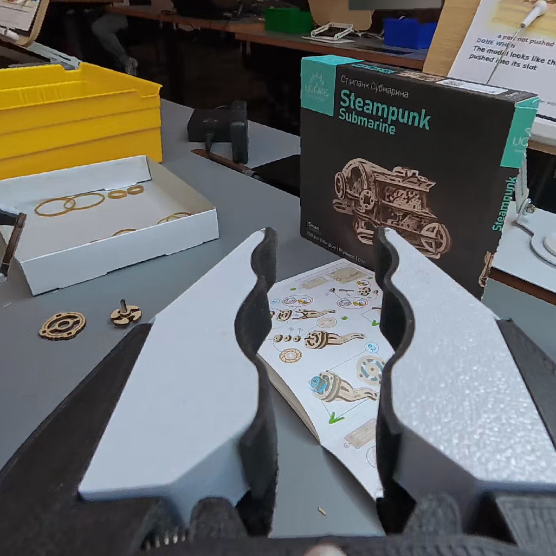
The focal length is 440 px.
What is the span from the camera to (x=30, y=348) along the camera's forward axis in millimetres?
334

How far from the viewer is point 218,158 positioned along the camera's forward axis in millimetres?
644

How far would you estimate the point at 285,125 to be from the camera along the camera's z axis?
7.417ft

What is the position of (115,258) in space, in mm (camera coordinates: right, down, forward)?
(-139, -19, 406)

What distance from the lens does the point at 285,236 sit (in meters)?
0.461

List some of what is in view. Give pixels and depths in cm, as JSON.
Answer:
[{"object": "white tray", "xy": [127, 244], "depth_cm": 40.4}, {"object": "booklet", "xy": [321, 340], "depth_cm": 30.6}]

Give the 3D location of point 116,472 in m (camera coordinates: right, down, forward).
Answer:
(-0.023, 0.029, 0.069)

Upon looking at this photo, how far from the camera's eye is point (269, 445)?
0.080 m

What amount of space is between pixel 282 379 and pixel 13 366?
0.605 feet

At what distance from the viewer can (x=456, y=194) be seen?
0.298 meters

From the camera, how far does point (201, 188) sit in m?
0.563

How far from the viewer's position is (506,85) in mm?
331
